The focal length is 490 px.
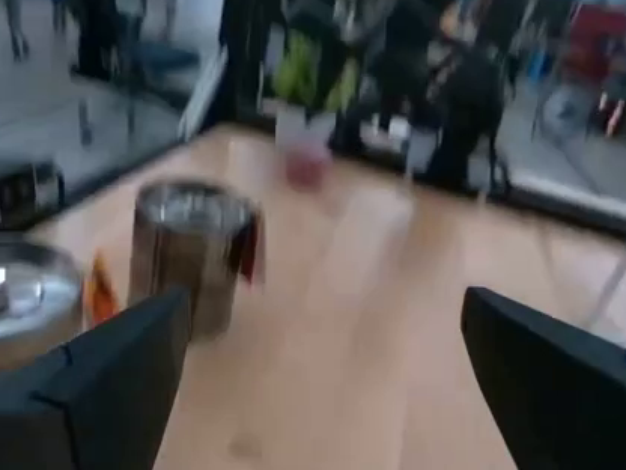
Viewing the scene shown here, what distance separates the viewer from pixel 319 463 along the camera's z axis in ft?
0.891

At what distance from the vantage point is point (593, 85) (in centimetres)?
503.7

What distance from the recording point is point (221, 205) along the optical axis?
31.8 cm

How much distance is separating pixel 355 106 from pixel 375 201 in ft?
0.523

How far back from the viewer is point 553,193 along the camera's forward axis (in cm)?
72.8

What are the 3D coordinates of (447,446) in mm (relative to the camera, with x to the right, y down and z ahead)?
(82, 129, 304)

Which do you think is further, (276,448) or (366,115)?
(366,115)

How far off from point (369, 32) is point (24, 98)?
3073 mm

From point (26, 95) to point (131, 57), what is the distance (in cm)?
268.2

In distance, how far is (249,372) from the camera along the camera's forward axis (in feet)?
1.037

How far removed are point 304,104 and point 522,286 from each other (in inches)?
13.60

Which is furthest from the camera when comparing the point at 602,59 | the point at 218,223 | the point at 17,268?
the point at 602,59

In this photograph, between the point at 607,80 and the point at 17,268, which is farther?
the point at 607,80

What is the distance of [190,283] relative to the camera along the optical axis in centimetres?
29.9

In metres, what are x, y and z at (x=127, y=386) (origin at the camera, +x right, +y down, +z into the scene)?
(-0.028, 0.023, 0.072)

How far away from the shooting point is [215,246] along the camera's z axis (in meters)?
0.292

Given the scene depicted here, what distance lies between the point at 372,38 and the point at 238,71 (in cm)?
31.7

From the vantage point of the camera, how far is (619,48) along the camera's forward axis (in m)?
4.859

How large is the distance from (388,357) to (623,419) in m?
0.305

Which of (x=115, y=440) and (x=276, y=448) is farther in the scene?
(x=276, y=448)

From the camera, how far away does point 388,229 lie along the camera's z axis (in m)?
0.554

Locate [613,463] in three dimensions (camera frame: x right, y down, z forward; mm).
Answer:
(40, 30, 68)

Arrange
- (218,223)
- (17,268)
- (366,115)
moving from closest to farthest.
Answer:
(17,268) → (218,223) → (366,115)
